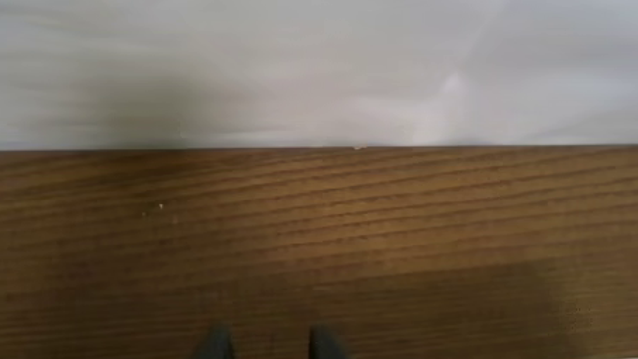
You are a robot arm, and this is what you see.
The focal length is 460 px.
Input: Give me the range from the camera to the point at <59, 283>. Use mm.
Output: 204 millimeters
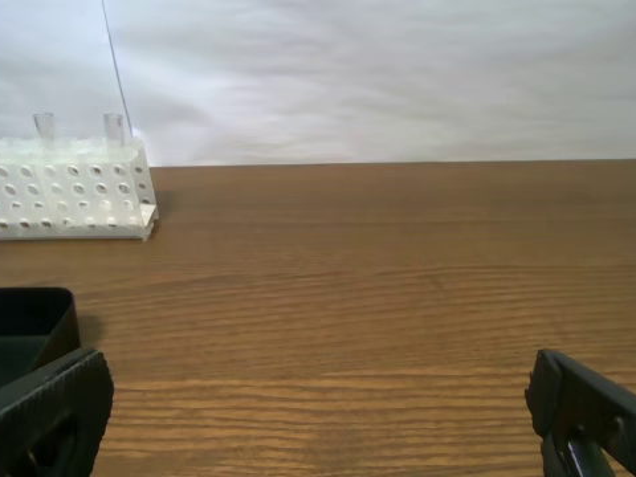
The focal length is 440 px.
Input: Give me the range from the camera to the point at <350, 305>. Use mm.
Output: 373 millimeters
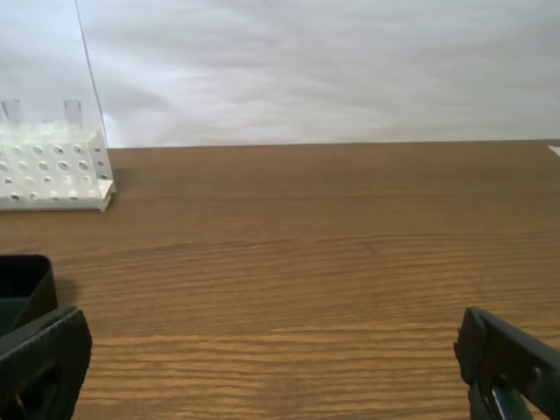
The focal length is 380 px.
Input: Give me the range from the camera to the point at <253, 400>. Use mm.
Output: 258 millimeters
